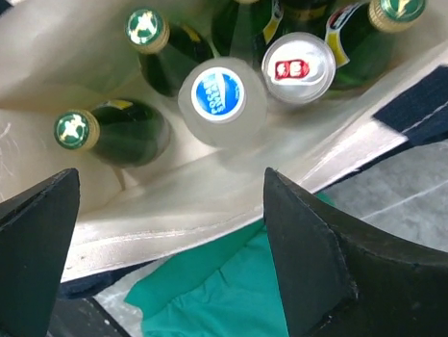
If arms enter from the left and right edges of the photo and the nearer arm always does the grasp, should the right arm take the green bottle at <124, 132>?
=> no
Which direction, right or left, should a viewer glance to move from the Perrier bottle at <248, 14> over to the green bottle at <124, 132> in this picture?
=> left
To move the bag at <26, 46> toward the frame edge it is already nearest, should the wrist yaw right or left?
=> right
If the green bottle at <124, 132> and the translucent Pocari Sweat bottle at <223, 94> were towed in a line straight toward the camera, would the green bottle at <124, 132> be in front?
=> no
